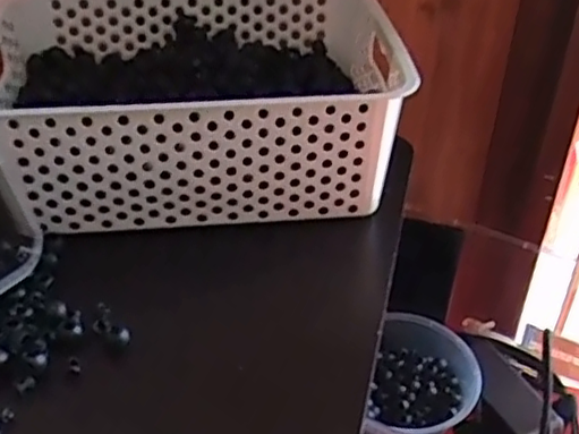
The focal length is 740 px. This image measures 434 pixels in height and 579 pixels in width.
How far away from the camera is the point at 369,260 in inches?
23.74

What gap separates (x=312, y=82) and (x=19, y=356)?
0.353m

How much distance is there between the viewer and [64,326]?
18.14 inches

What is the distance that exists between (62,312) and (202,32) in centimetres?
27.6

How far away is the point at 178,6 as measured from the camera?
0.621 meters

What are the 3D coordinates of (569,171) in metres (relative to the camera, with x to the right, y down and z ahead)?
(0.600, -0.097, 1.567)

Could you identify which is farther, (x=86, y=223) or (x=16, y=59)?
(x=16, y=59)

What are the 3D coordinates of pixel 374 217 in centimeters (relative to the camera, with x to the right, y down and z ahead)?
(6.6, 0.0, 57.6)

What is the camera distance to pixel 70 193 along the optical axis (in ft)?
1.666

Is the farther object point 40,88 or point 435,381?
point 435,381

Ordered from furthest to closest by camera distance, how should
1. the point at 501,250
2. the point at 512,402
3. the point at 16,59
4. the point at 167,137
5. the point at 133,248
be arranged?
the point at 501,250 → the point at 512,402 → the point at 16,59 → the point at 133,248 → the point at 167,137

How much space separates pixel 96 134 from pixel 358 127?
171 millimetres

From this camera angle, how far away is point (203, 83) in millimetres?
585

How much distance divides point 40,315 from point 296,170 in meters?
0.191

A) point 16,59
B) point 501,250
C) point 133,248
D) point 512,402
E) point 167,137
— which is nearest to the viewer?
point 167,137

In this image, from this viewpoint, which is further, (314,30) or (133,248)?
(314,30)

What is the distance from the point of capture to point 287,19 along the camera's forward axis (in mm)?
633

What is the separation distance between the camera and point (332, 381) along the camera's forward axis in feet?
2.060

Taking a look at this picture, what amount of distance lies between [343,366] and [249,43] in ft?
0.946

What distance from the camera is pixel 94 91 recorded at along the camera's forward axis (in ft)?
1.953

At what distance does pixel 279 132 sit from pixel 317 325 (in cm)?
19.0

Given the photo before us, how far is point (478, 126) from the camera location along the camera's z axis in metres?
0.819

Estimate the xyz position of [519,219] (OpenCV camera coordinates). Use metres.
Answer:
(0.288, 0.003, 0.918)
